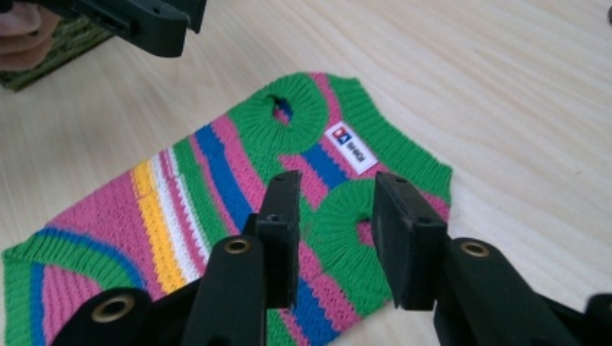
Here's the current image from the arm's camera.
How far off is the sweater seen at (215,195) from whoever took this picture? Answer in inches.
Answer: roughly 8 inches
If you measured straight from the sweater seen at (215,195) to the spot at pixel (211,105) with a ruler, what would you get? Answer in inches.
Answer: roughly 3 inches
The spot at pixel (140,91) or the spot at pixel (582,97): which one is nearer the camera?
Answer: the spot at pixel (582,97)
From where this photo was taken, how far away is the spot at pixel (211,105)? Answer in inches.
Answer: roughly 10 inches
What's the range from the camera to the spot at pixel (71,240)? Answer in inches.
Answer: roughly 8 inches
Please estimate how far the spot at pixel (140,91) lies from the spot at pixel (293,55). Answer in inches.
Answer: roughly 5 inches
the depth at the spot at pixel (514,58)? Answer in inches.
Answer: roughly 8 inches
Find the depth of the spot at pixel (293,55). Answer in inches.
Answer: roughly 10 inches
